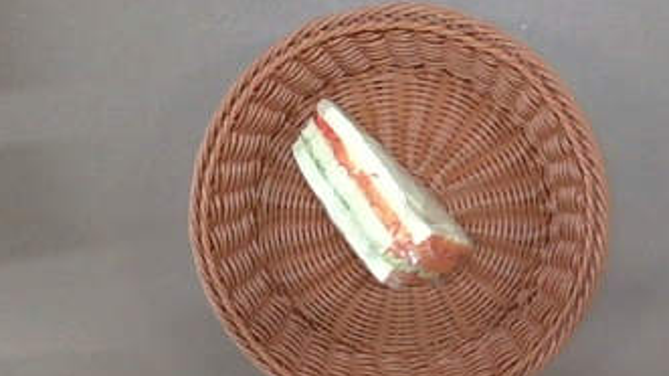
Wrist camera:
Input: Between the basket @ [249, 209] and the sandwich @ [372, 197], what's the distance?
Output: 13.3 cm
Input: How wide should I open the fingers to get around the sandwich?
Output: 5.6 cm
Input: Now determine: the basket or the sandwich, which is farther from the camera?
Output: the basket
